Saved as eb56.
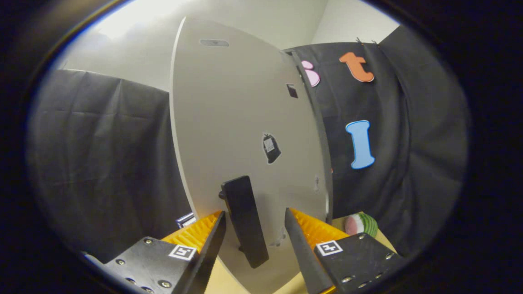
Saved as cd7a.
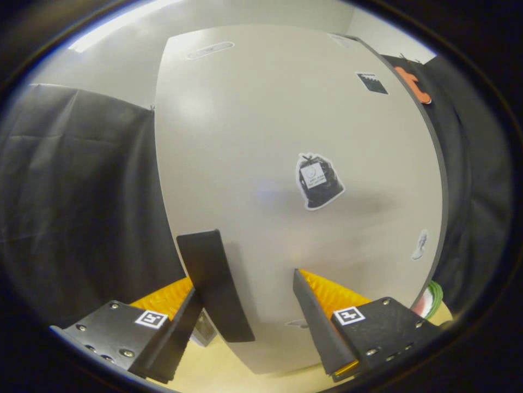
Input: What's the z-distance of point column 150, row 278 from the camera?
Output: Point column 150, row 278 sits about 0.566 m away.
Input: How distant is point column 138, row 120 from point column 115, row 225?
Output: Straight line: 0.618 m.
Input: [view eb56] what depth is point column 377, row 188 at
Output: That's 0.741 m.
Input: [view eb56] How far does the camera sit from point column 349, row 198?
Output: Its depth is about 0.842 m.
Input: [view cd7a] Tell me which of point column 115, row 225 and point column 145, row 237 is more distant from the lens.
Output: Point column 145, row 237.
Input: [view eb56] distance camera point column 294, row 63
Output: Around 0.403 m.
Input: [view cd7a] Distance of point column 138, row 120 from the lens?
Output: I'd estimate 0.683 m.
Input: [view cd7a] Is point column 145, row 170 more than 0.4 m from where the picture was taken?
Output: Yep
